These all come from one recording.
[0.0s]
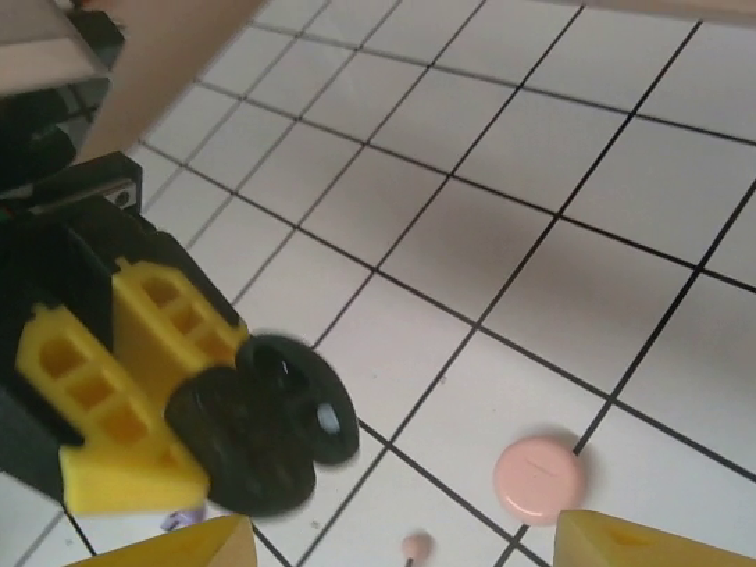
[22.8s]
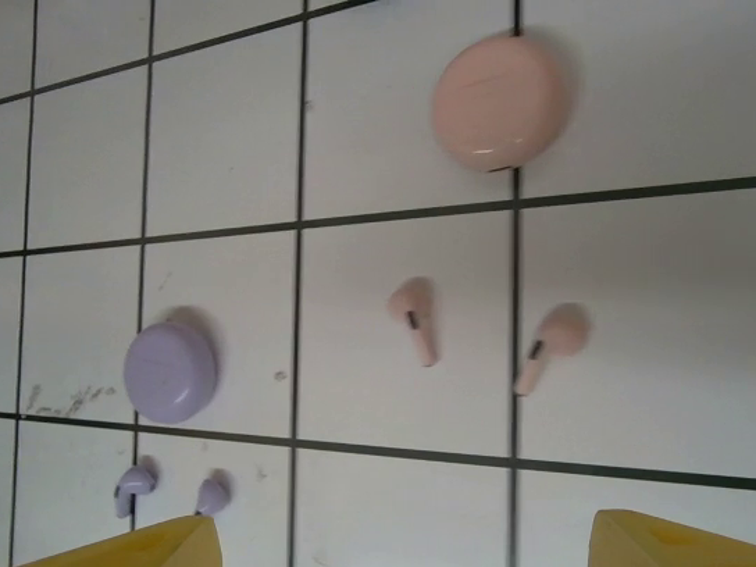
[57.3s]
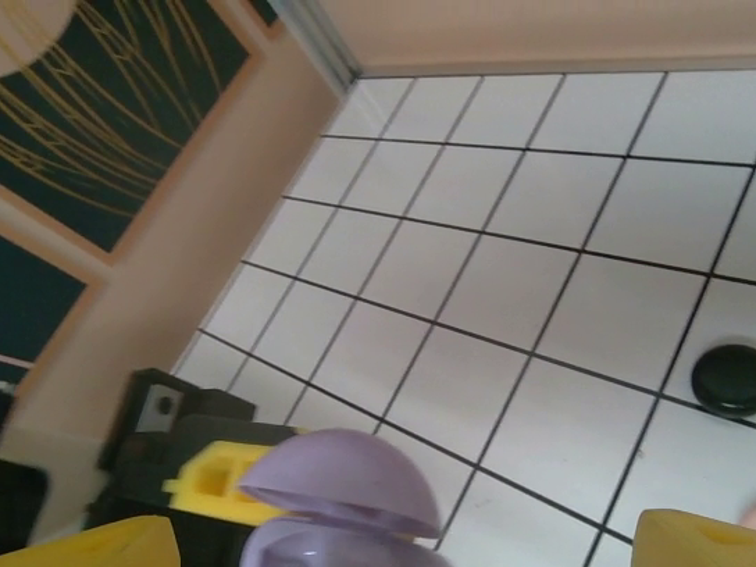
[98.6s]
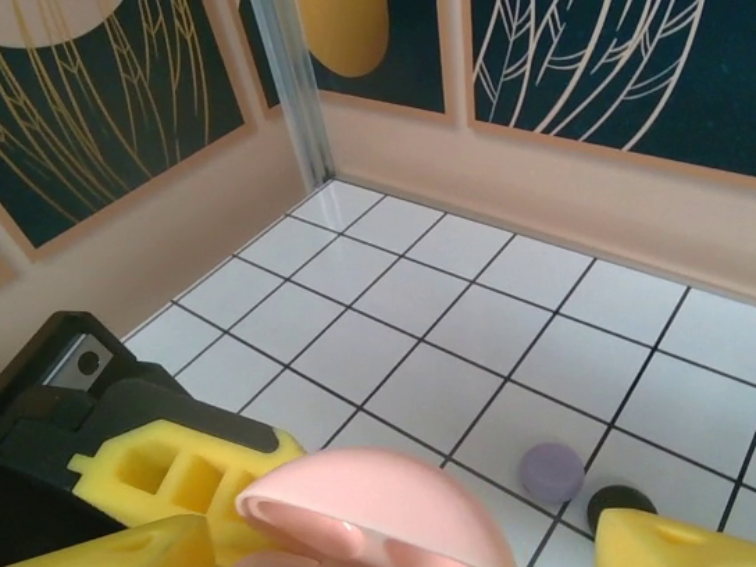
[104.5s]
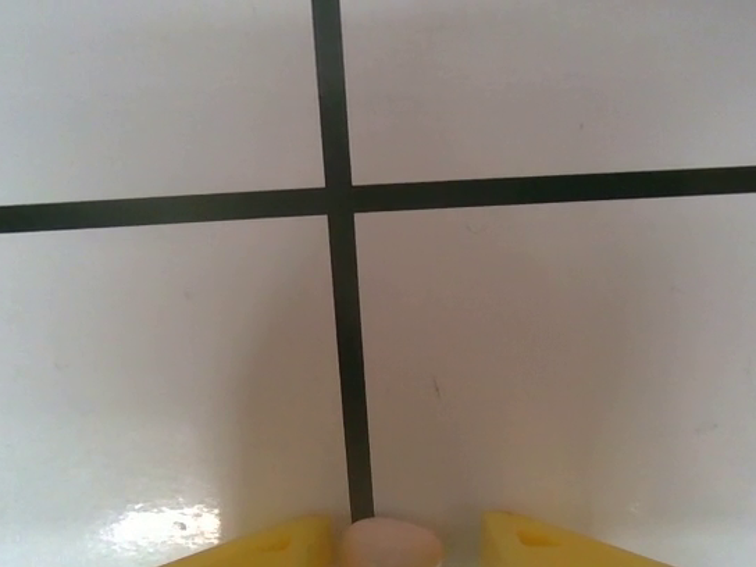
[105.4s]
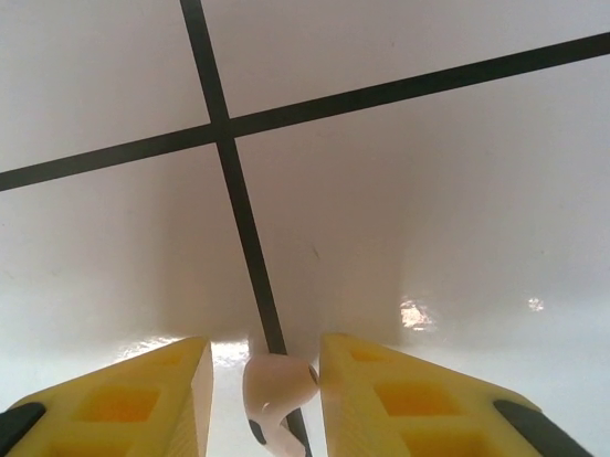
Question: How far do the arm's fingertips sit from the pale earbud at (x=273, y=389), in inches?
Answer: 0.3 inches

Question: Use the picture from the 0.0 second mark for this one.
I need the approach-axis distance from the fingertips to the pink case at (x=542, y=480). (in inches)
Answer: 6.5 inches

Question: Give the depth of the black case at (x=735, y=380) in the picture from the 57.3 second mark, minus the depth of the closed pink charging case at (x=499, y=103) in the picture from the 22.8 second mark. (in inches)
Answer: 5.8 inches

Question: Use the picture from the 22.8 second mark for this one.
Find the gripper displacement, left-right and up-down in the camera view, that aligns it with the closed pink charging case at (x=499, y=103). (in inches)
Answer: Right: 1.4 inches; up: 2.4 inches

